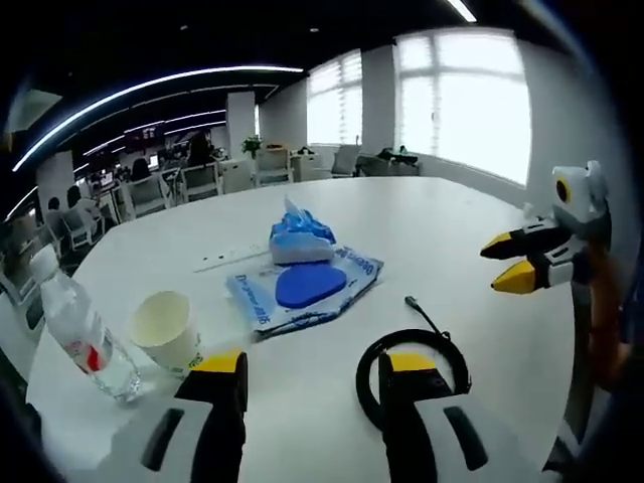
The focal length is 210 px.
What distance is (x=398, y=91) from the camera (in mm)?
2022

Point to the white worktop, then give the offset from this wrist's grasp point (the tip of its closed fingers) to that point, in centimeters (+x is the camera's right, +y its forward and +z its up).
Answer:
[473, 231], offset (48.9, 41.3, 12.4)

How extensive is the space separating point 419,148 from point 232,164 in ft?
8.683

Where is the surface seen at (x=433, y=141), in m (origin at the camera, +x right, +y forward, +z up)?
(1.299, 1.905, 1.294)

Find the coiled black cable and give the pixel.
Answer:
(413,347)

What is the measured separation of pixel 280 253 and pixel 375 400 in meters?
0.257

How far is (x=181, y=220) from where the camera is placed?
606 mm

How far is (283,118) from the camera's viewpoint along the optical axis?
492.0 cm

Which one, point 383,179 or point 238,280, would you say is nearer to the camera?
point 238,280

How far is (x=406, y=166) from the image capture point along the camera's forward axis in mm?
2006

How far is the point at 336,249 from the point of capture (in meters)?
0.398

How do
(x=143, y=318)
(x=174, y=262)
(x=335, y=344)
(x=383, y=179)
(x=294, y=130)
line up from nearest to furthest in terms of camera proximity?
(x=143, y=318) < (x=335, y=344) < (x=174, y=262) < (x=383, y=179) < (x=294, y=130)

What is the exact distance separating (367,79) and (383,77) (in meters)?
0.363

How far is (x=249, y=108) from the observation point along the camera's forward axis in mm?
4629

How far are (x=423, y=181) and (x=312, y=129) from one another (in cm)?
373.4

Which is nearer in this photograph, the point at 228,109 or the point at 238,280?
the point at 238,280

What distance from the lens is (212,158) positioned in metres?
2.280

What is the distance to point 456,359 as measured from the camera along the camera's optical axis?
0.617ft

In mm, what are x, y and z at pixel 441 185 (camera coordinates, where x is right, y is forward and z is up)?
(852, 1245, 485)

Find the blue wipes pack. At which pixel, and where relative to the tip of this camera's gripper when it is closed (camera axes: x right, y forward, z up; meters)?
(308, 287), offset (-0.012, 0.179, 0.005)
